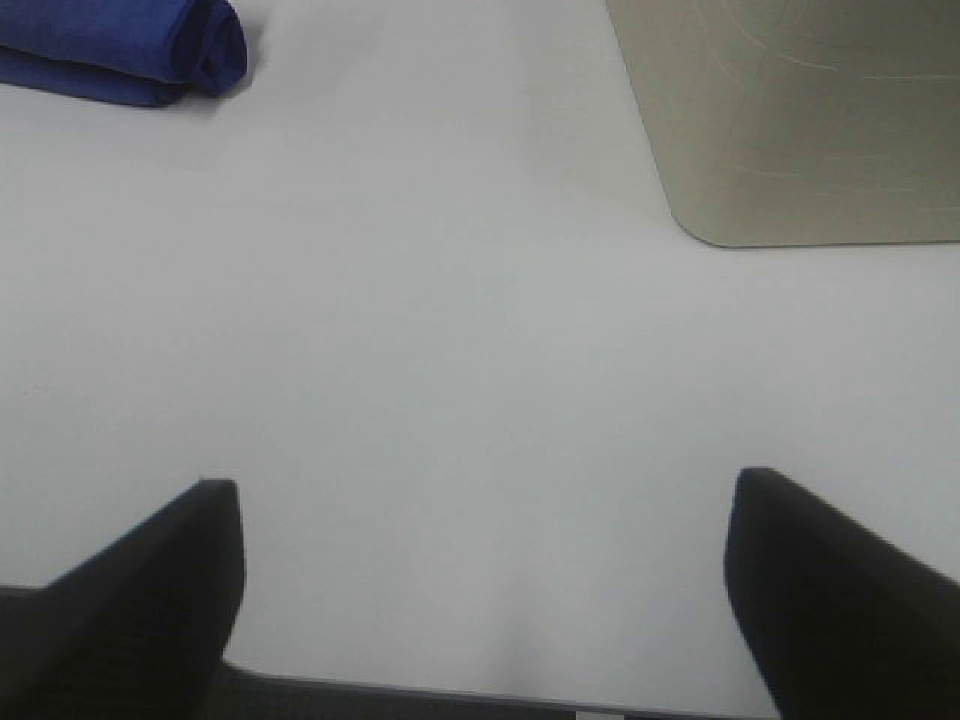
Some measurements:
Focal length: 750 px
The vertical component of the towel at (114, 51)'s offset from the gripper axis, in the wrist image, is 6.9 cm up.
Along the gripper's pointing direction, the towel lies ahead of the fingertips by 36.1 cm.
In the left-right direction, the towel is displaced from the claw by 19.9 cm to the left.
